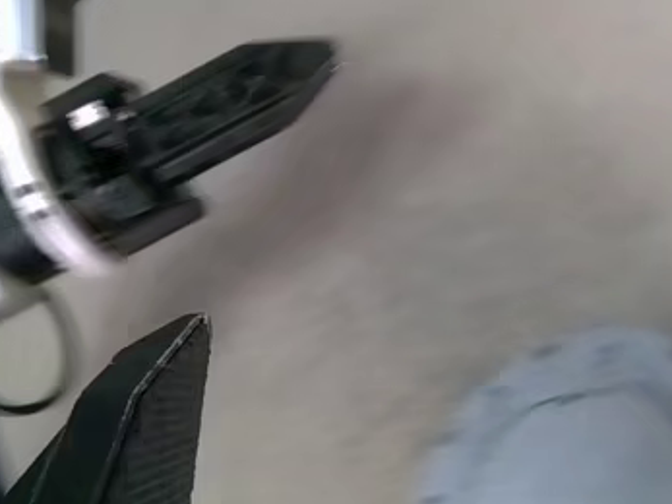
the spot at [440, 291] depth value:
10 inches
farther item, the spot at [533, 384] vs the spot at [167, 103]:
The spot at [167, 103]
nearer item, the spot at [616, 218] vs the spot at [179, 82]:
The spot at [616, 218]
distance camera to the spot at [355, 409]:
10 inches
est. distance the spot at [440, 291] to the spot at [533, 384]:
2 inches
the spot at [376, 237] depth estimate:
11 inches
